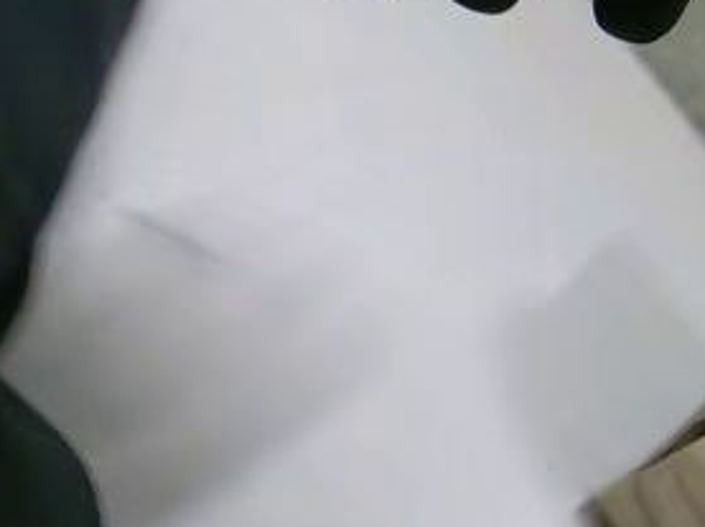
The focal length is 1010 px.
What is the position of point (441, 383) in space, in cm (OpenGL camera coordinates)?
(3.4, -4.7, -40.5)

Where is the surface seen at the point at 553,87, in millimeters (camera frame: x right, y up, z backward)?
(118, 106, -624)

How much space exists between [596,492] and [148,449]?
21.3 centimetres

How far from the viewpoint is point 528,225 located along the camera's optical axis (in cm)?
51.3

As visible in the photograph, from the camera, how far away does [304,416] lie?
34.7 cm

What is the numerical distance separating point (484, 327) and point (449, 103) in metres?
0.138

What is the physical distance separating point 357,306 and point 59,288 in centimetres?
12.9

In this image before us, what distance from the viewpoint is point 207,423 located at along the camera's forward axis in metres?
0.318

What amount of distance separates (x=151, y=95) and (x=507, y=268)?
189 mm

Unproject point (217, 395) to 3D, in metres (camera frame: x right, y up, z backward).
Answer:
(-0.045, -0.043, -0.327)

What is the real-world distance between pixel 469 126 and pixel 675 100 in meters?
0.287

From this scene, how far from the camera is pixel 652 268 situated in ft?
1.891

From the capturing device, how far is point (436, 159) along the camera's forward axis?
0.490 m

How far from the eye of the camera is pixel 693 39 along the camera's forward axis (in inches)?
29.02

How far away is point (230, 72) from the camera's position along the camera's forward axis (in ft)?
1.379

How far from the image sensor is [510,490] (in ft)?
1.304

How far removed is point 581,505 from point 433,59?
0.800 ft

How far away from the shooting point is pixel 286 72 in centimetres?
44.6

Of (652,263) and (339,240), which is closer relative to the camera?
(339,240)
